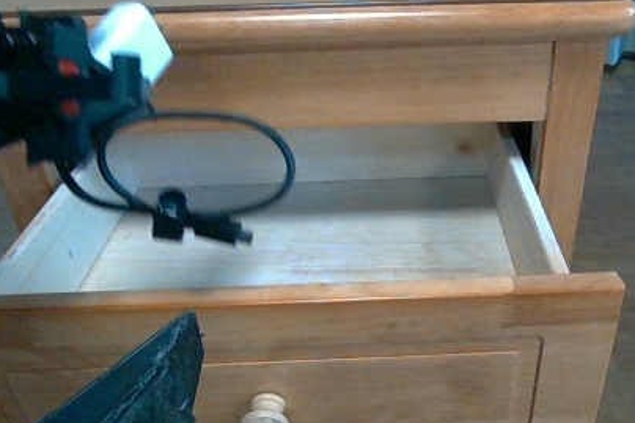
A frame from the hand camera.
(1) How far must I translate sideways so my jaws align with the charger block at (134, 38) in millimetres? Reply in plain English.
Solution: Roughly 130 mm to the left for the charger block at (134, 38).
(2) how far do I still have to push forward to be even with the charger block at (134, 38)
(Unit: millimetres) Reply in plain English.
Solution: The charger block at (134, 38) is 208 mm ahead.
